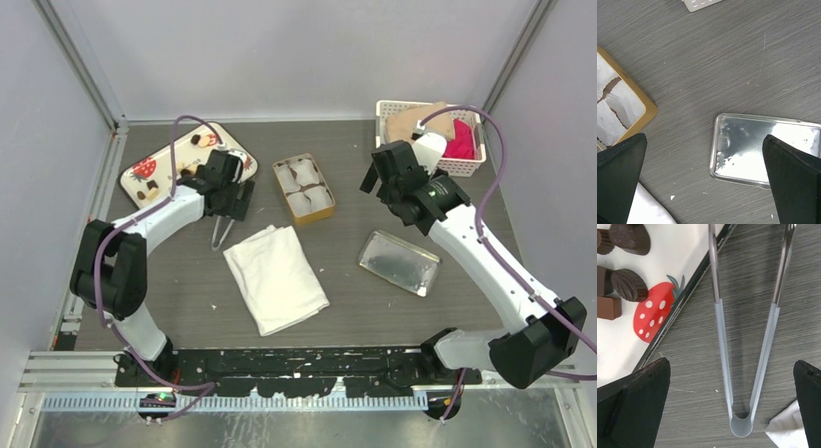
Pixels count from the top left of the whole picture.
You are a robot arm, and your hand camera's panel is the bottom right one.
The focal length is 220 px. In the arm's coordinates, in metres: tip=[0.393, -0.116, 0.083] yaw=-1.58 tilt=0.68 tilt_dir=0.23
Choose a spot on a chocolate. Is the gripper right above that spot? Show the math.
Chocolate: pixel (629, 283)
Going straight down, the gripper lands at: (745, 341)
Offset right in the image ≈ -0.103 m
Offset up in the image ≈ 0.053 m
Image right, in the arm's axes = (cos(yaw), sin(yaw)) = (cos(-1.58), sin(-1.58)) = (-0.009, -1.000)
Image up, in the arm's axes = (-sin(yaw), cos(yaw)) = (1.000, -0.009)
Move = offset right * image right + offset up * image up = -0.103 * (-0.009, -1.000) + 0.053 * (1.000, -0.009) = (0.054, 0.103) m
Goal = tip + move = (0.393, -0.116) + (0.054, 0.103) = (0.447, -0.013) m
Length of the move = sqrt(0.054^2 + 0.103^2) = 0.116 m
Lined up (within 0.02 m)? 0.116 >= 0.02, so no
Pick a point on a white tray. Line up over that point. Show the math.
White tray: pixel (671, 248)
Going straight down, the gripper lands at: (745, 341)
Offset right in the image ≈ -0.067 m
Offset up in the image ≈ 0.084 m
Image right, in the arm's axes = (cos(yaw), sin(yaw)) = (cos(-1.58), sin(-1.58)) = (-0.009, -1.000)
Image up, in the arm's axes = (-sin(yaw), cos(yaw)) = (1.000, -0.009)
Move = offset right * image right + offset up * image up = -0.067 * (-0.009, -1.000) + 0.084 * (1.000, -0.009) = (0.085, 0.066) m
Goal = tip + move = (0.393, -0.116) + (0.085, 0.066) = (0.478, -0.050) m
Length of the move = sqrt(0.085^2 + 0.066^2) = 0.108 m
Lined up already (within 0.02 m)? 0.108 >= 0.02, so no
